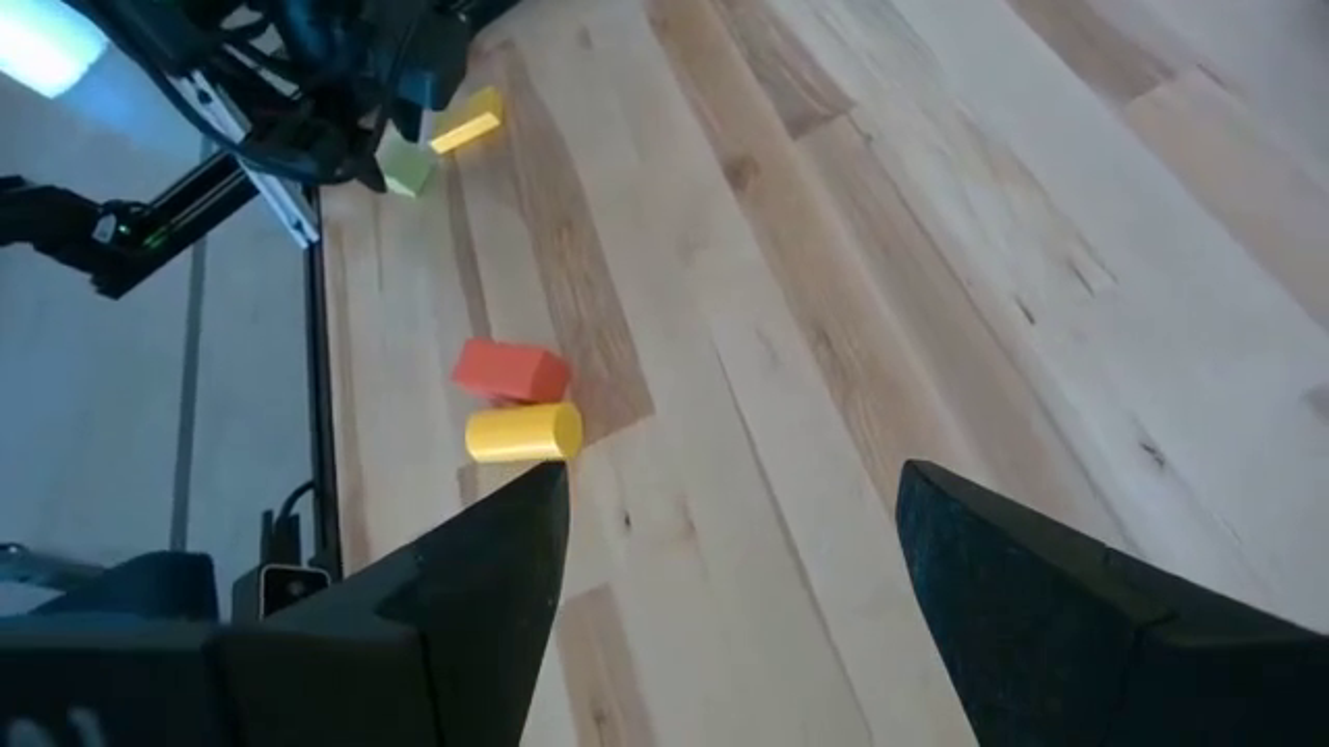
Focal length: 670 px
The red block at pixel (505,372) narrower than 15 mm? no
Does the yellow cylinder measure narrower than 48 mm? yes
